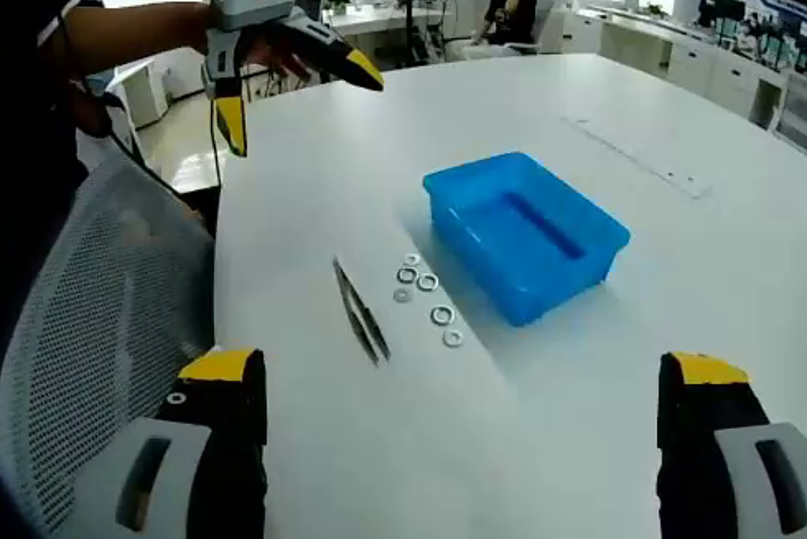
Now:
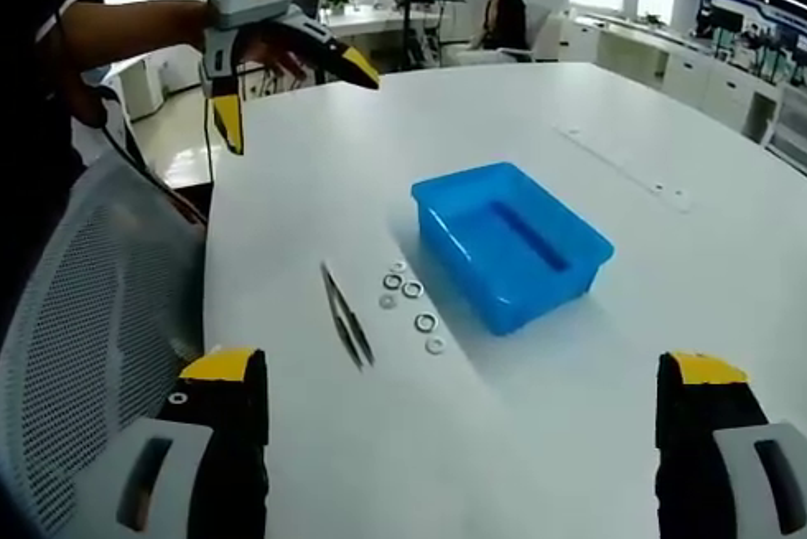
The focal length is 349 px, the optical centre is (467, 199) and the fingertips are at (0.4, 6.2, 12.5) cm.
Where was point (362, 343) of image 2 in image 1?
[378, 338]
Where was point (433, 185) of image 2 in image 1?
[446, 176]
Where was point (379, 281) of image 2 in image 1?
[393, 275]
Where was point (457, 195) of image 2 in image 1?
[469, 186]
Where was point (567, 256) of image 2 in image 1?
[582, 244]
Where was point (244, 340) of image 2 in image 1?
[247, 340]
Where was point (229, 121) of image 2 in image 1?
[232, 122]
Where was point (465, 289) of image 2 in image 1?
[480, 279]
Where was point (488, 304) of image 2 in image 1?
[505, 294]
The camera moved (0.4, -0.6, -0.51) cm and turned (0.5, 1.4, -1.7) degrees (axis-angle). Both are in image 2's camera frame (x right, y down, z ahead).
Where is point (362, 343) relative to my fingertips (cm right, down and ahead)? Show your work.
Same point in image 1: (378, 338)
Lens distortion: too large to triangulate
Estimated depth ≈ 24.9 cm
Right of the camera ≈ -8.3 cm
Down from the camera ≈ 11.3 cm
Offset = (right, down, depth) - fingertips = (-8.3, 11.3, 24.9) - (0.4, 6.2, 12.5) = (-8.7, 5.1, 12.4) cm
Between the fingers? no
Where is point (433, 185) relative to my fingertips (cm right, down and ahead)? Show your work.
Same point in image 1: (446, 176)
Lens distortion: small
Corrected for the turn = (446, 176) rotated by (-0.5, -1.4, 1.7) degrees = (438, 178)
Parallax in y = 178 - 185 = -7 px, too small to triangulate
Estimated depth ≈ 35.0 cm
Right of the camera = (x - centre x) · depth / focal length = (433 - 467) · 35.0 / 349 = -3.4 cm
Down from the camera = (y - centre y) · depth / focal length = (185 - 199) · 35.0 / 349 = -1.4 cm
Offset = (right, down, depth) - fingertips = (-3.4, -1.4, 35.0) - (0.4, 6.2, 12.5) = (-3.8, -7.6, 22.5) cm
Between the fingers? no
